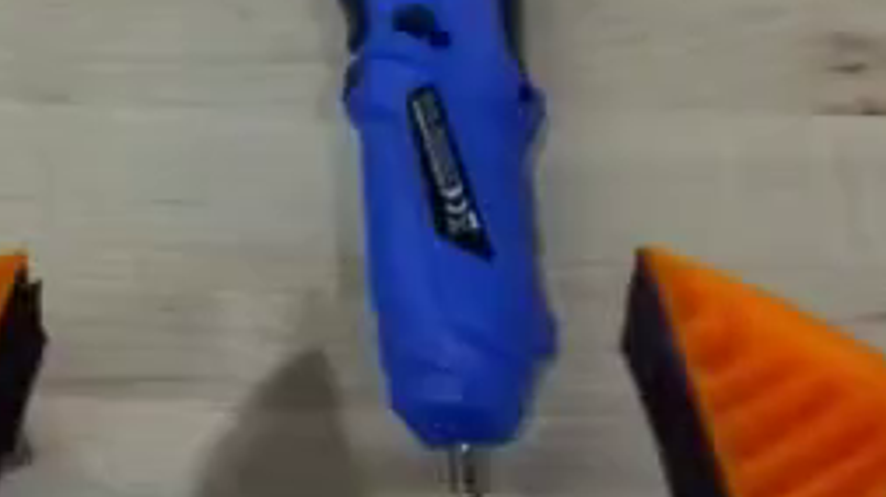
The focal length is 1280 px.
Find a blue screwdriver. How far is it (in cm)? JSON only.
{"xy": [439, 92], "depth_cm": 35.3}
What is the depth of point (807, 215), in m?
0.38
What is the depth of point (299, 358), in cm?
38.1
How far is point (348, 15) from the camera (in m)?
0.38
